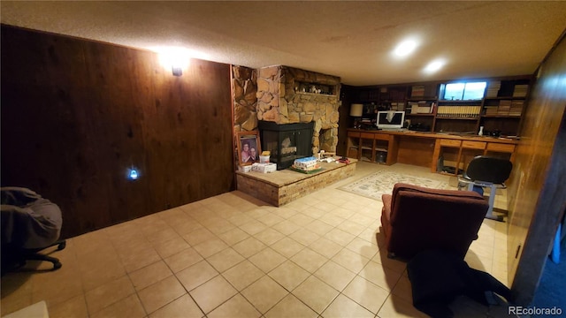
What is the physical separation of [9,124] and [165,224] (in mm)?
1704

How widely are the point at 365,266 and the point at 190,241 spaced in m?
1.82

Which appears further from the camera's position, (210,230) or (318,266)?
(210,230)

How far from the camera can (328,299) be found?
1680 millimetres

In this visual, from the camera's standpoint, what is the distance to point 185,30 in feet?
6.33

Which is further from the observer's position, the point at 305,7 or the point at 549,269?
the point at 549,269

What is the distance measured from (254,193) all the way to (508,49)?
3.64m

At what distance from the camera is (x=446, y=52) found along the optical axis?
256 cm

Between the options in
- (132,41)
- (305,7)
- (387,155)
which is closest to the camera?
(305,7)

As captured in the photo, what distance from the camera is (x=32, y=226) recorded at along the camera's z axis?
5.76 feet

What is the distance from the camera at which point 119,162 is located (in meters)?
2.65

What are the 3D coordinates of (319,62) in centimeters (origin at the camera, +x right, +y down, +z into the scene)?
(53, -139, 316)

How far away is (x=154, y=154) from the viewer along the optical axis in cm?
292

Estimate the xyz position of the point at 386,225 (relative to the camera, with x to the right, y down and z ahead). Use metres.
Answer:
(1.08, 0.70, 2.29)

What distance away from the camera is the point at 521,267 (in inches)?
62.1

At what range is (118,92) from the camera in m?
2.52

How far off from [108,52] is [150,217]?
79.2 inches

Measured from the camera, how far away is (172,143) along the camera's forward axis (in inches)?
120

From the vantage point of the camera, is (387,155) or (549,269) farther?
(387,155)

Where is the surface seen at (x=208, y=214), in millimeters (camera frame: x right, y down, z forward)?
(-1030, 762, 3031)

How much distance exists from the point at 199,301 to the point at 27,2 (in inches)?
93.3

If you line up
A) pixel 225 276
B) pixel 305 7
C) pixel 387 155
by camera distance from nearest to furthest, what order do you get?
1. pixel 305 7
2. pixel 225 276
3. pixel 387 155

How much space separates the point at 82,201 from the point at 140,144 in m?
0.85
